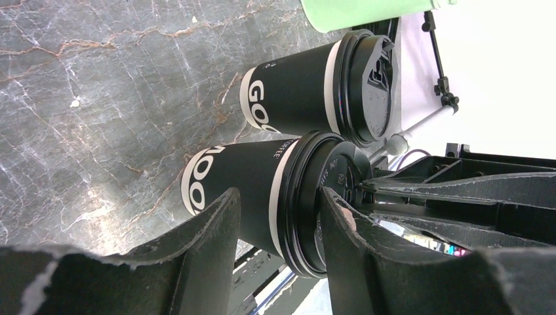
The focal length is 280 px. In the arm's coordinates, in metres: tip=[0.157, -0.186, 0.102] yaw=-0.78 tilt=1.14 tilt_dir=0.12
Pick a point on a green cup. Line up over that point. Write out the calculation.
Green cup: pixel (332, 14)
Spot straight below the gripper: (278, 193)
Error right in the image ≈ 0.197 m
Error up in the image ≈ 0.170 m
Image right, in the arm's axes = (cos(yaw), sin(yaw)) = (cos(-0.78), sin(-0.78)) = (0.711, -0.703)
Image up, in the arm's axes = (-sin(yaw), cos(yaw)) = (0.703, 0.711)
Move = error right · image right + error up · image up = 0.197 · (0.711, -0.703) + 0.170 · (0.703, 0.711) = (0.260, -0.018) m
Target = tip + move = (0.157, -0.186) + (0.260, -0.018) = (0.417, -0.204) m
Length of the move = √(0.260² + (-0.018)²) = 0.261 m
Lined up to begin with (within 0.02 m)? 0.261 ≥ 0.02, so no
